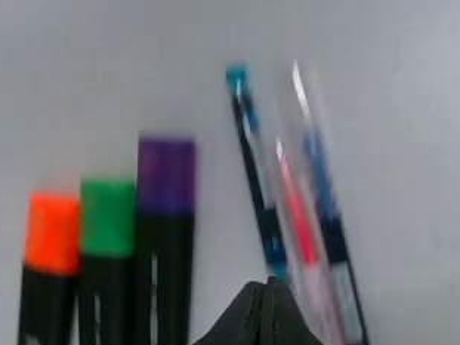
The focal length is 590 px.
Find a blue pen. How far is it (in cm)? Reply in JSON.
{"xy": [244, 110], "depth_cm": 24.8}
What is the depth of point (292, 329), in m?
0.11
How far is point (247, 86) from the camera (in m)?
0.25
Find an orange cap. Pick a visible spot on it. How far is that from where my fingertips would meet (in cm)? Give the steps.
Where the fingertips would meet: pixel (267, 293), depth ≈ 14.9 cm
Orange cap: pixel (53, 212), depth ≈ 26.1 cm
Ahead = object depth - fingertip depth = 26.1 - 14.9 = 11.2 cm
Right of the fingertips ≈ -10.0 cm
Down from the fingertips ≈ -2.1 cm
Straight-line distance = √(ahead² + right² + down²) = √(11.2² + (-10.0)² + (-2.1)²) = 15.2 cm
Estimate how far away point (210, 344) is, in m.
0.10
